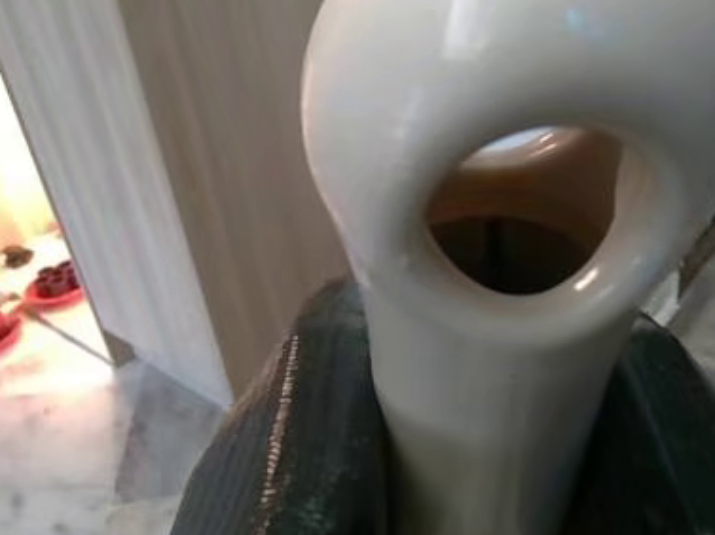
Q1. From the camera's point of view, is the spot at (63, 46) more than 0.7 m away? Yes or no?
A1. yes

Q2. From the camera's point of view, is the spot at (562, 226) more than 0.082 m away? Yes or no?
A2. no

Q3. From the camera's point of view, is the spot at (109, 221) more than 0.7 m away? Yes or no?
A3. yes

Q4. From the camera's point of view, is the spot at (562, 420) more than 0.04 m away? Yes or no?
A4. yes

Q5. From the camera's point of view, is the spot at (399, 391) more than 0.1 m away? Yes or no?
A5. no

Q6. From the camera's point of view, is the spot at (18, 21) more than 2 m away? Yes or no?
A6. no

